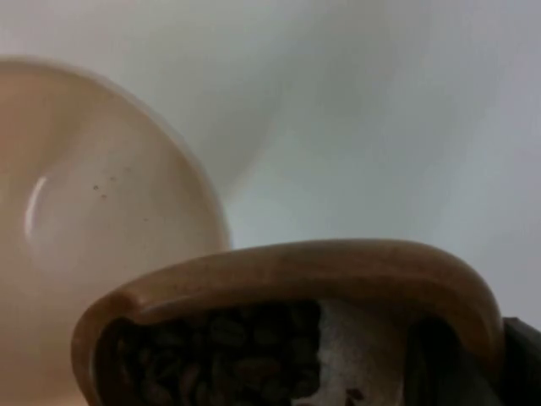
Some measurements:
What distance separates point (352, 143) from the camera?
1. 326 cm
2. 155 cm
3. 35 cm
4. 74 cm
3. 35 cm
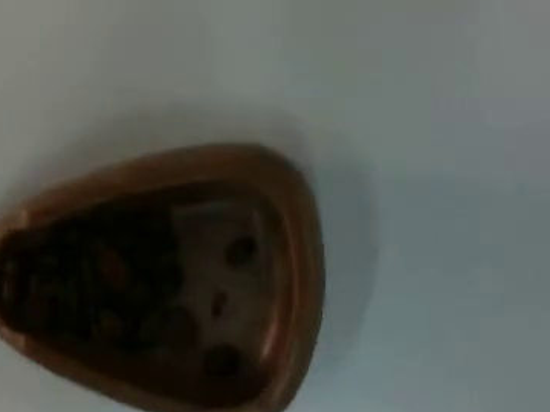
What distance separates point (237, 357) from the camera?
1. 26 cm
2. 9 cm
3. 13 cm
4. 18 cm
1. 26 cm
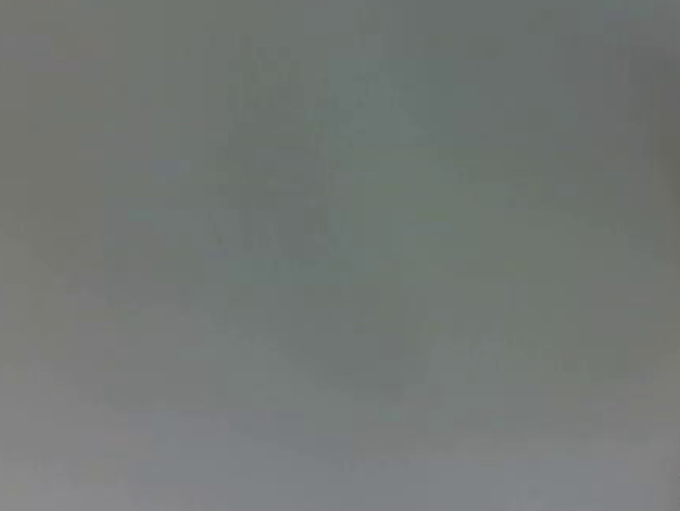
What distance separates point (124, 399) from the camera?
1. 39 cm
2. 25 cm
2. 25 cm
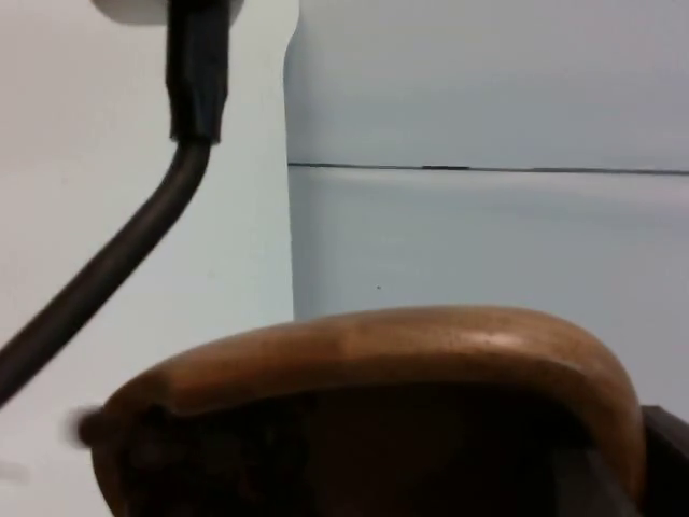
What distance separates point (634, 267) from the camera?
1. 49 cm
2. 24 cm
1. 49 cm
